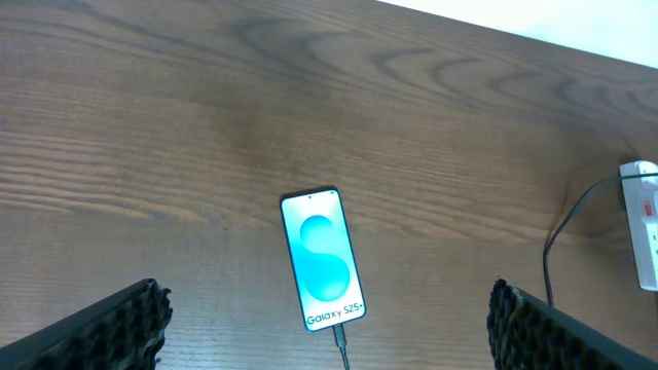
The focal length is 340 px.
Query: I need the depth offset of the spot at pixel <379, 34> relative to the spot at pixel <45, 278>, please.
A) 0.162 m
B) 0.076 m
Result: A
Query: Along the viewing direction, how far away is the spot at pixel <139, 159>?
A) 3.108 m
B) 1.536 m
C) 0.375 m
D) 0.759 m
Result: C
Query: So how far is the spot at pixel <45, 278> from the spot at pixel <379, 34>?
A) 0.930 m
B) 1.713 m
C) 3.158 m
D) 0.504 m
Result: D
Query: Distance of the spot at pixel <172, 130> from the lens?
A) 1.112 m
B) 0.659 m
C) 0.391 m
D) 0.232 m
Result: C
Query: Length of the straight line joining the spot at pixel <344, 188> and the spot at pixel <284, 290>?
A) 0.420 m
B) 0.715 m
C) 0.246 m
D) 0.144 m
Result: D
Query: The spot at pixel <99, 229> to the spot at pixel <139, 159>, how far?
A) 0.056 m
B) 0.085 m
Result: B
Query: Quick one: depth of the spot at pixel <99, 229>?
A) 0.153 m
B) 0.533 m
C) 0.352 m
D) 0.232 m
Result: C
